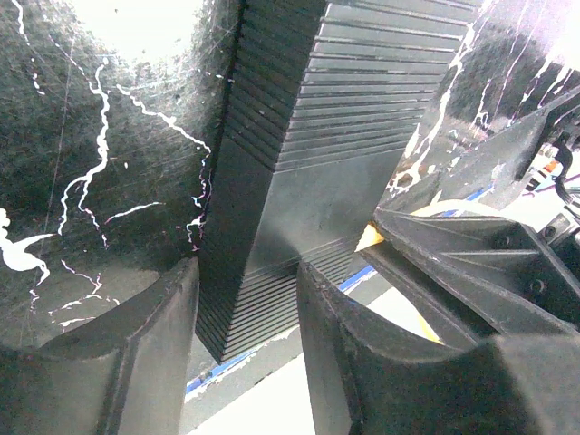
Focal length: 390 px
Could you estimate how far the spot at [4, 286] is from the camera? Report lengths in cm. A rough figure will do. The camera's distance to the spot at [4, 286] comes out to 10 cm.
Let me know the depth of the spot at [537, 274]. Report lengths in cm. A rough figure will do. Along the camera's viewing axis, the spot at [537, 274] is 19 cm out.
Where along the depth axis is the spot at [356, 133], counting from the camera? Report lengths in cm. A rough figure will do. The spot at [356, 133] is at a depth of 12 cm.
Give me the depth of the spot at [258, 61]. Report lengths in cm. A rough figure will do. From the viewpoint of this photo, the spot at [258, 61] is 10 cm away.
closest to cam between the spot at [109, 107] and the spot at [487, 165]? Of the spot at [487, 165] and the spot at [109, 107], the one nearer the lens is the spot at [109, 107].
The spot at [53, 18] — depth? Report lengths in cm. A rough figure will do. The range from the camera to the spot at [53, 18] is 7 cm.
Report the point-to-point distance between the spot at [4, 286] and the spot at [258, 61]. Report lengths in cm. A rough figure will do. A straight line from the spot at [4, 286] to the spot at [258, 61] would be 9 cm long.
